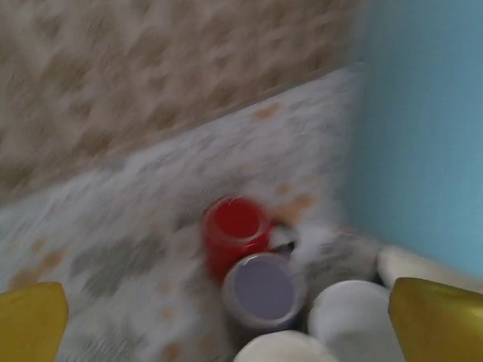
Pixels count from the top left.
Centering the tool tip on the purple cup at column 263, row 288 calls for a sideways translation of 0.04 meters right.
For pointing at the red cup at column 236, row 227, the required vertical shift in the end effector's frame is down.
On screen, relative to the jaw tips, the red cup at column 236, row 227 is higher.
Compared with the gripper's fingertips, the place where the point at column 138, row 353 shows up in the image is lower.
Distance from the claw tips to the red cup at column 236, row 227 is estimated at 0.27 meters.
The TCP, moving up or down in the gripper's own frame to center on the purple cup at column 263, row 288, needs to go 0.16 meters down.
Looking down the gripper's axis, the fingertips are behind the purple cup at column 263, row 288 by 0.16 meters.
